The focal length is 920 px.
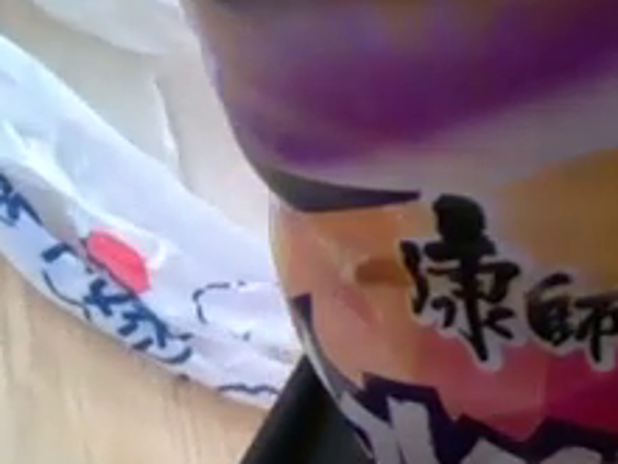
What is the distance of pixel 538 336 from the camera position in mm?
63

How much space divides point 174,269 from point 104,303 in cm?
2.3

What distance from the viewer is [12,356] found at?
0.288m

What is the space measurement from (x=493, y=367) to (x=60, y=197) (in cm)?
24.3

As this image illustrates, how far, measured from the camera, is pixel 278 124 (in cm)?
6.2

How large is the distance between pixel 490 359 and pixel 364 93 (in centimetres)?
2.2

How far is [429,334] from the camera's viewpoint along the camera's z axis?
67 millimetres

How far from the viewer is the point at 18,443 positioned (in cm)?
26.5

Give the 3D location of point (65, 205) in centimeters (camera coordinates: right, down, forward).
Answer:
(-6.8, -0.7, 29.4)

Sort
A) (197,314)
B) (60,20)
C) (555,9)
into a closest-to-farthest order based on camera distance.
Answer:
(555,9) → (197,314) → (60,20)

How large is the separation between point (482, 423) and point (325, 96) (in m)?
0.029

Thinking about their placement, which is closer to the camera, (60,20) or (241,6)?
(241,6)

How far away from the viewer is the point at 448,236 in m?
0.060

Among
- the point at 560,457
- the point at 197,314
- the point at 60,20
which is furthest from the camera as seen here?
the point at 60,20

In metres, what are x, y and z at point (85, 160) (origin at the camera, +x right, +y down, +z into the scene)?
(-0.063, -0.020, 0.295)

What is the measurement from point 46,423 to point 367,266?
22.9cm

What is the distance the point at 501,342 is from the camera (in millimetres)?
64

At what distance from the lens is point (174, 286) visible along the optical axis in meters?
0.299

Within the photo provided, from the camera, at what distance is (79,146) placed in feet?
0.969

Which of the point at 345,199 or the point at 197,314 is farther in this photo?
the point at 197,314

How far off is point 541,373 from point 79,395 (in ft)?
0.800

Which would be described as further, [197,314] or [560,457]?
[197,314]

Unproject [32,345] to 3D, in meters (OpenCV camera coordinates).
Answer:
(-0.079, 0.034, 0.296)
